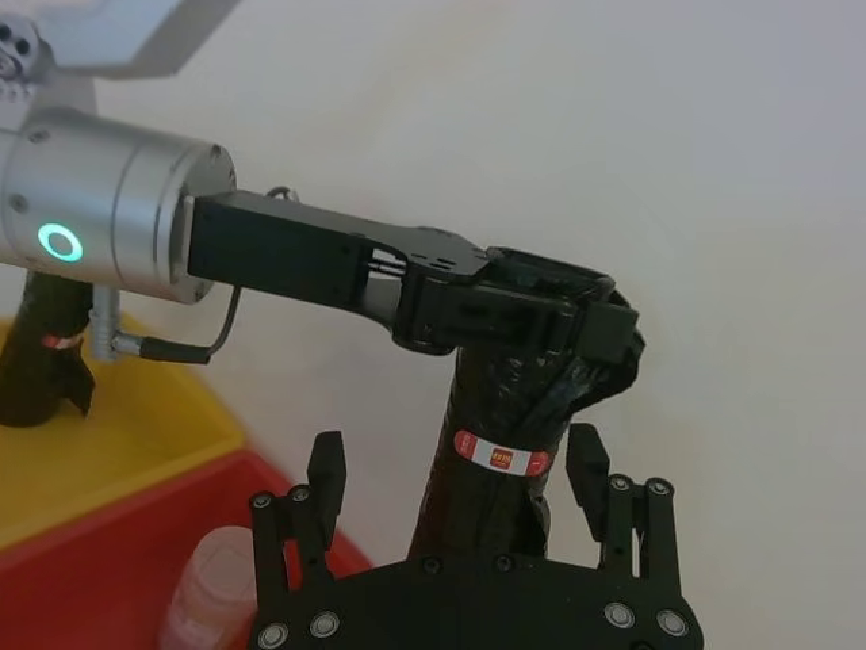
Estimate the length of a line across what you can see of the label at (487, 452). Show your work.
True size: about 3.6 cm
Edge pixels: (453, 443), (547, 468)
Apparent size = sqrt((547 - 453)^2 + (468 - 443)^2) = 97 px
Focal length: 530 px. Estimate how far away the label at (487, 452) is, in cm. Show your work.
Depth = focal length * true size / apparent size = 530 * 3.6 / 97 = 19.7 cm
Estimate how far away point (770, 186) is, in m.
0.259
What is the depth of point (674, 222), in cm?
27.8
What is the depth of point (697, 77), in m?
0.264
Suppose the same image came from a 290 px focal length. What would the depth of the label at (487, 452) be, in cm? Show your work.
Depth = focal length * true size / apparent size = 290 * 3.6 / 97 = 10.8 cm
